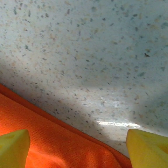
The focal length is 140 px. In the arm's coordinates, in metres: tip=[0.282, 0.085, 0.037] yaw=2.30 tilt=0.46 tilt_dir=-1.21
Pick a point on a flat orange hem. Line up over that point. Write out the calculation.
Flat orange hem: pixel (33, 129)
Where the gripper would land: (91, 116)
Gap right in the picture ≈ -0.039 m
Gap up in the picture ≈ -0.006 m
Picture right, in the arm's axes = (cos(yaw), sin(yaw)) = (cos(2.30), sin(2.30)) = (-0.666, 0.746)
Picture up, in the arm's axes = (-sin(yaw), cos(yaw)) = (-0.746, -0.666)
Move = gap right × picture right + gap up × picture up = -0.039 × (-0.666, 0.746) + (-0.006) × (-0.746, -0.666) = (0.030, -0.025) m
Goal = tip + move = (0.282, 0.085) + (0.030, -0.025) = (0.312, 0.060) m
Distance to move = √(0.030² + (-0.025)²) = 0.039 m
Lined up already (within 0.02 m)? 0.039 ≥ 0.02, so no
